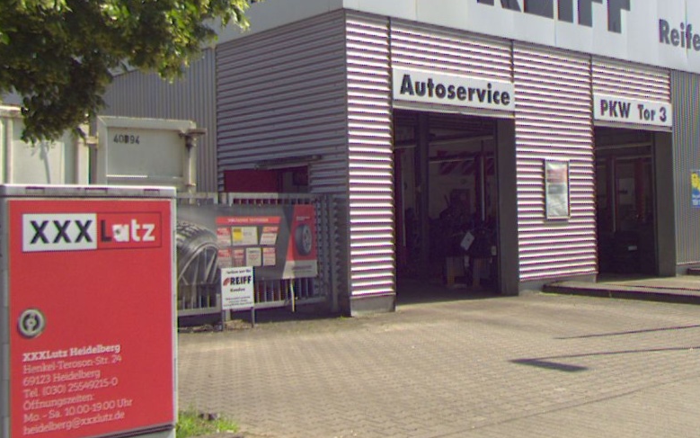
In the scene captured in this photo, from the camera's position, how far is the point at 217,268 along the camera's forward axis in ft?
37.7

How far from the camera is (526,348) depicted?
30.4ft

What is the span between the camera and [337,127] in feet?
42.4

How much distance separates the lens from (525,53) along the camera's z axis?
1556cm

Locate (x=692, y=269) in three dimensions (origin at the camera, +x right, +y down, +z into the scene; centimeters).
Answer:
(735, 103, 1946)

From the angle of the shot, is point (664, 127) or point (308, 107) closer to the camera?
point (308, 107)

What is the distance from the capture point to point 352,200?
12854 millimetres

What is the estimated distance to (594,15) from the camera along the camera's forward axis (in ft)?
55.6

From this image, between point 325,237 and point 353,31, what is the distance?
2.91 meters

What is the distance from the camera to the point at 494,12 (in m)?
15.0

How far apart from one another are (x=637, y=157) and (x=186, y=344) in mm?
19970

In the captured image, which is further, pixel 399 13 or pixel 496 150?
pixel 496 150

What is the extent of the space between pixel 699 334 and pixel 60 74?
7.72 metres

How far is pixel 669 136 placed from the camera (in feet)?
62.9

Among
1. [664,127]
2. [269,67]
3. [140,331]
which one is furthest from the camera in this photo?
[664,127]

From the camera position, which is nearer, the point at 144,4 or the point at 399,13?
the point at 144,4

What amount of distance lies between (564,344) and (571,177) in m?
7.33

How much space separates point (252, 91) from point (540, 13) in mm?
5383

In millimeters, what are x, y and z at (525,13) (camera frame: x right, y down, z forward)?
(3048, -3431, 15595)

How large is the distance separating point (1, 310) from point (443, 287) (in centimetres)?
1420

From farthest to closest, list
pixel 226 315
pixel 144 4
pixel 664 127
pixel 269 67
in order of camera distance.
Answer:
pixel 664 127 → pixel 269 67 → pixel 226 315 → pixel 144 4

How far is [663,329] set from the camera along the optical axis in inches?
428

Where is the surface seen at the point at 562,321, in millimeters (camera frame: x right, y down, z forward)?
(2789, 1284, 11828)
